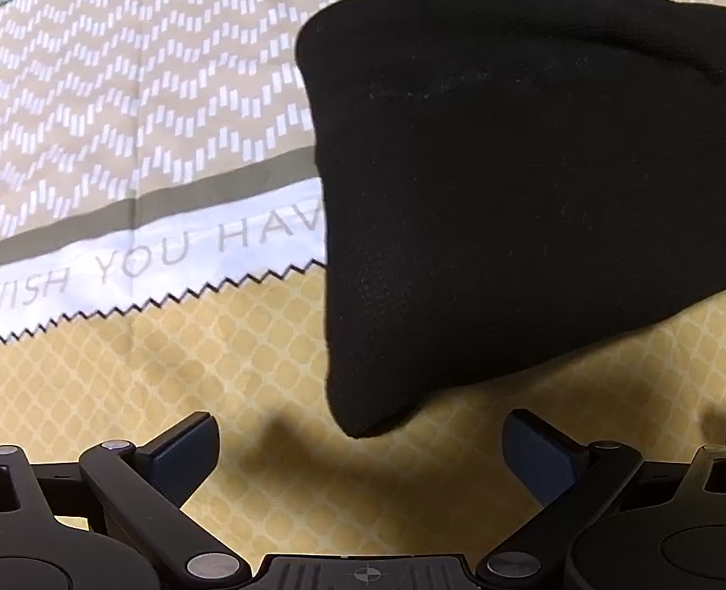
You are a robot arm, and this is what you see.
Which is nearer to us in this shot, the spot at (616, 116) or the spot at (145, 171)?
The spot at (616, 116) sits closer.

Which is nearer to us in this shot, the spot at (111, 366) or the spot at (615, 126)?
The spot at (615, 126) sits closer.

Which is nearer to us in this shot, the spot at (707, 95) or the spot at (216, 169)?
The spot at (707, 95) sits closer.

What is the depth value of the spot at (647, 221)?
It's about 0.164 m away.

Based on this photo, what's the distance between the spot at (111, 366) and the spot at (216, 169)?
The distance is about 0.113 m.

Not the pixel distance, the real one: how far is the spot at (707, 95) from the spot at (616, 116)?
Around 0.055 m, point to point.

